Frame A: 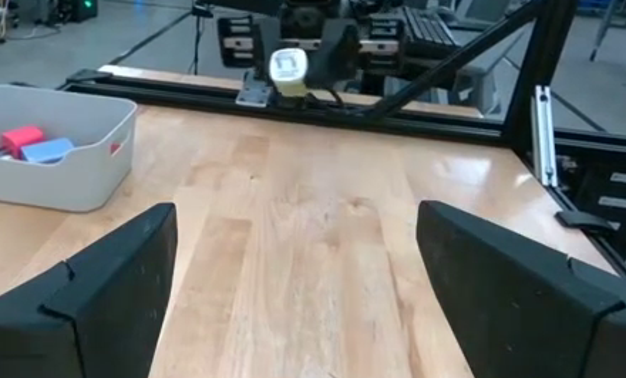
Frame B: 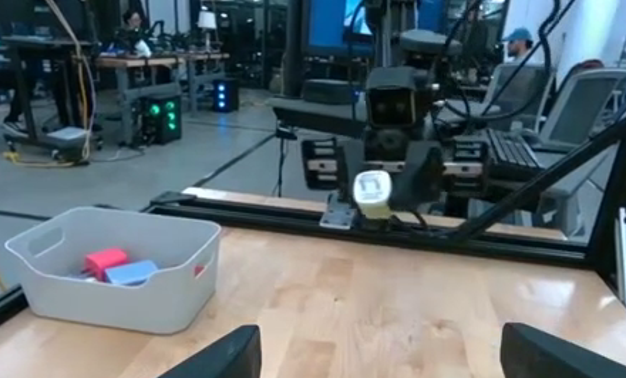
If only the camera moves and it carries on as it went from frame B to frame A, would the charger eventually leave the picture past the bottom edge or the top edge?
the top edge
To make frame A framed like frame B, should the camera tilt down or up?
up
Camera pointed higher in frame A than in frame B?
no
